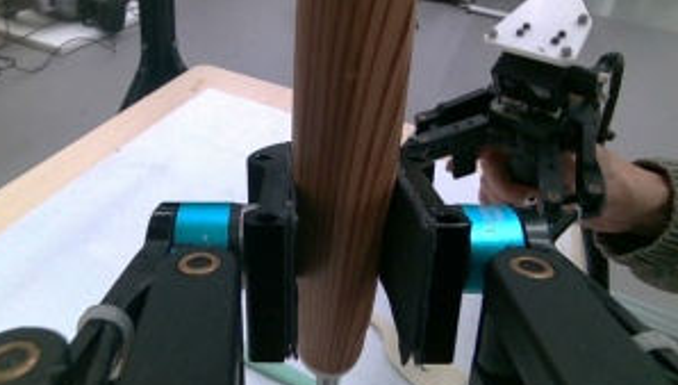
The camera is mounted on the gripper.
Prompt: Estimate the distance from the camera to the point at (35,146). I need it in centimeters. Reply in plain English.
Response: Roughly 151 centimetres from the viewpoint.

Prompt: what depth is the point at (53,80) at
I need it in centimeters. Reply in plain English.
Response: 184 centimetres from the camera.

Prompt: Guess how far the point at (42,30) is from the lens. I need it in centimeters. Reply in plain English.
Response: Roughly 208 centimetres from the viewpoint.

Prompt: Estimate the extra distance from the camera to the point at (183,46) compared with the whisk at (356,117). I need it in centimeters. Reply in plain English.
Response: Around 217 centimetres, I think.

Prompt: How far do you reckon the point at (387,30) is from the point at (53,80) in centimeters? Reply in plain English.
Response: Estimated: 214 centimetres.

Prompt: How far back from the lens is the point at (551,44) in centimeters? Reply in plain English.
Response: I'd estimate 28 centimetres.

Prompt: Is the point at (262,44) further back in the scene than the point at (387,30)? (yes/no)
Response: yes

